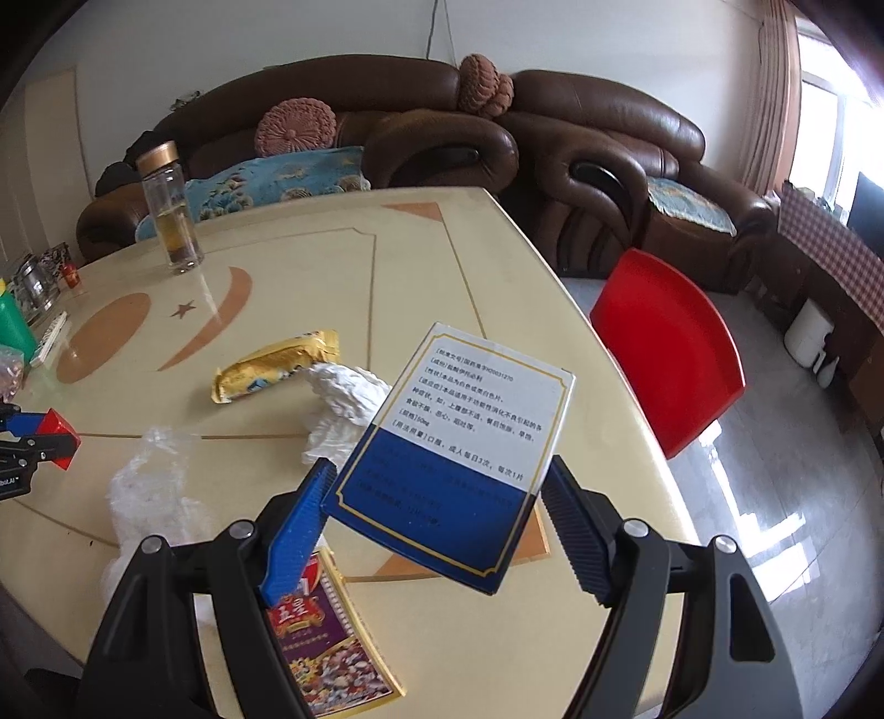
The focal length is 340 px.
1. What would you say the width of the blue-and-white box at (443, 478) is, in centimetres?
5.9cm.
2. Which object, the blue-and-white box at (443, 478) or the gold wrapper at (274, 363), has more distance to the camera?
The gold wrapper.
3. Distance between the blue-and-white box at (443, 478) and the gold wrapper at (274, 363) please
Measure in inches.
7.4in.
